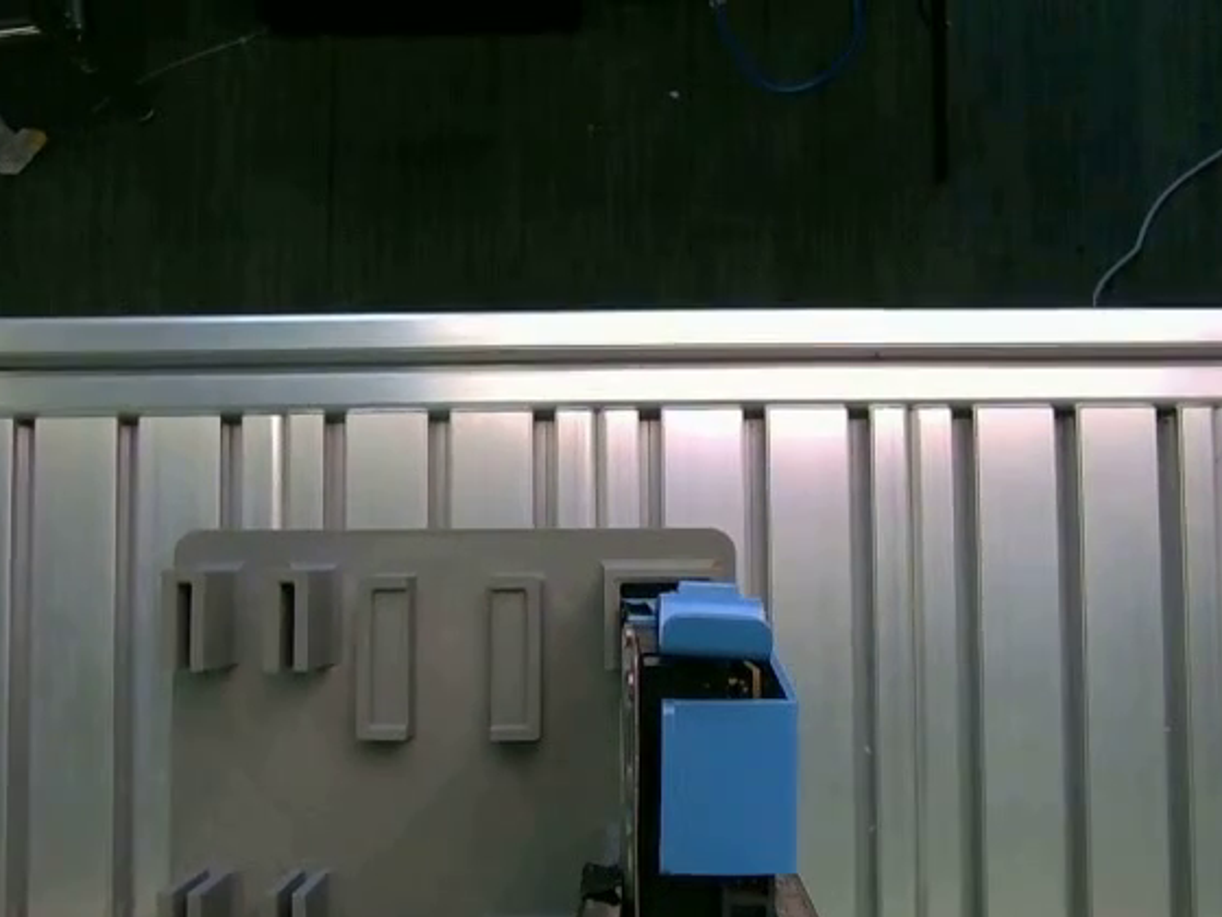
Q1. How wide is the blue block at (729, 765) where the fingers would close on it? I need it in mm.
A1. ~19 mm

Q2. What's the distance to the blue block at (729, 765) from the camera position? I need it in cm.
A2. ~12.2 cm

